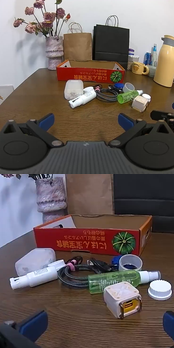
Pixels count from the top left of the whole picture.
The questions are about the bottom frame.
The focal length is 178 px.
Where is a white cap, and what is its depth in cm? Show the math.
Position in the image: (160, 289)
Opposite edges: (147, 290), (172, 290)
Size in pixels = 172 − 147 = 25 px
Actual size ≈ 4.0 cm
Distance from the camera = focal length × actual size / size in pixels = 178 × 4.0 / 25 = 28.5 cm
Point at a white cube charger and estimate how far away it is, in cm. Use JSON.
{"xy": [122, 297], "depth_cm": 23.8}
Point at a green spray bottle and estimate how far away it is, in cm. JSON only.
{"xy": [118, 280], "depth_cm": 29.3}
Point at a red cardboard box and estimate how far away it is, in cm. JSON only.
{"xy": [86, 241], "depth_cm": 46.4}
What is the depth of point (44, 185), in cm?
63.5
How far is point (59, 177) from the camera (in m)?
0.65
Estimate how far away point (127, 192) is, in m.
0.61
